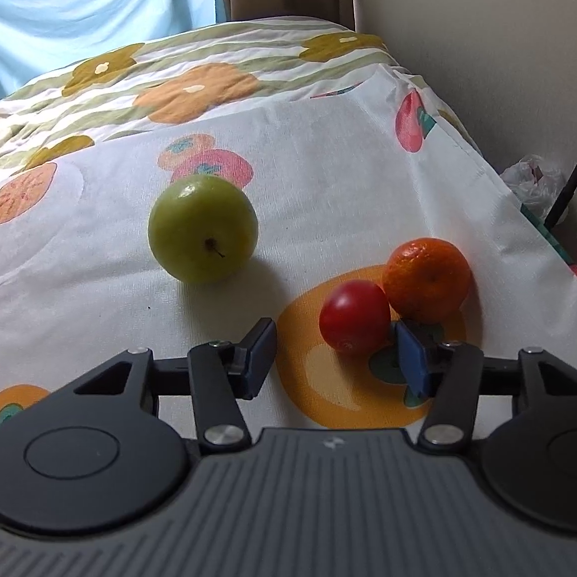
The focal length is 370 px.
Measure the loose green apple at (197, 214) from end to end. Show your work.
Real size ≈ 5.2 cm
Edges: (184, 177), (220, 281)
Size in the image = √((220 - 184)² + (281 - 177)²) = 110 px
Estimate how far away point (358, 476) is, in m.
0.05
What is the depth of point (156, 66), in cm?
85.3
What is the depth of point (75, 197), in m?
0.24
